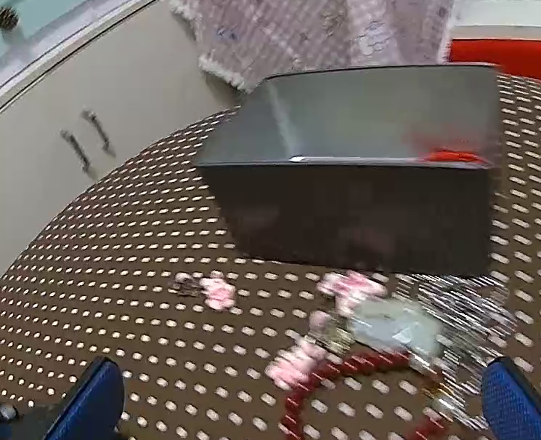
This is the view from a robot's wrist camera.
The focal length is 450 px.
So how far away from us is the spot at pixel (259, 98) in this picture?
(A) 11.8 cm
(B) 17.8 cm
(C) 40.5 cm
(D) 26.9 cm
(D)
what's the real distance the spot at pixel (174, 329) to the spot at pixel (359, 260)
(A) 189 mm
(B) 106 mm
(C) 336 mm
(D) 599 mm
(B)
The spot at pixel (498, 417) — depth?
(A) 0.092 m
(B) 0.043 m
(A)
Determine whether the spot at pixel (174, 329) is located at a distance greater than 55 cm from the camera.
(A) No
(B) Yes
(A)
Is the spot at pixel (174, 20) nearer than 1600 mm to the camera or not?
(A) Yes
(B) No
(A)
